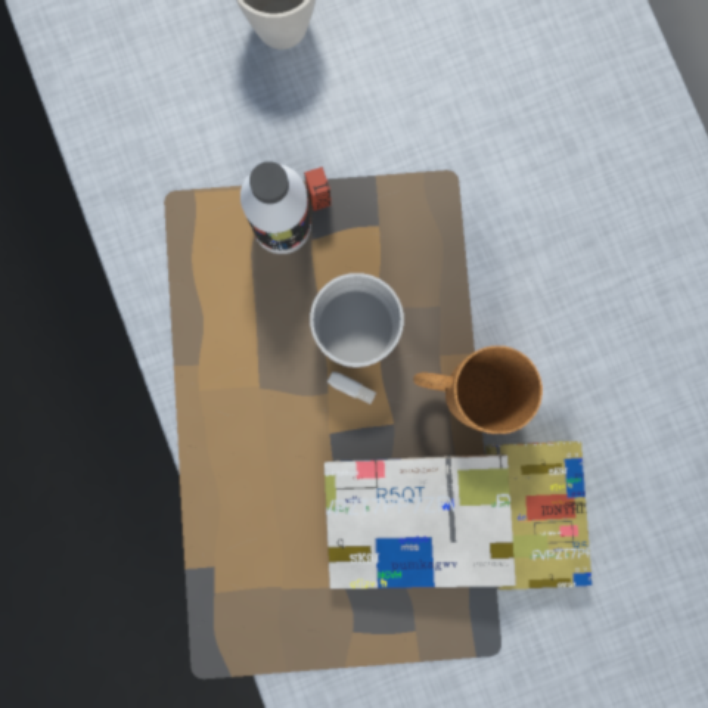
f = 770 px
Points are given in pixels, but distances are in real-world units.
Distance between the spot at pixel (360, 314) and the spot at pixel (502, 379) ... 14.4 centimetres
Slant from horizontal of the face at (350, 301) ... 1 deg
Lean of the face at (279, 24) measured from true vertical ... 7 deg
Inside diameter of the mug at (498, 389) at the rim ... 6.8 centimetres
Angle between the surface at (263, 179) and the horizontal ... 0 deg
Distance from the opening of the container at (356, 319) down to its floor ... 5.7 centimetres
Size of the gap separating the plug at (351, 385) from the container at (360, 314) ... 0.9 centimetres
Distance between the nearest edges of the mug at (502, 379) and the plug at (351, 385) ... 4.2 centimetres
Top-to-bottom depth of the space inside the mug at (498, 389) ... 9.2 centimetres
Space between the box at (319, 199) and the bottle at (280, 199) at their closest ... 0.6 centimetres
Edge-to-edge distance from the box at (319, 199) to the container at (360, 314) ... 7.9 centimetres
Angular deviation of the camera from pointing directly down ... 5 deg
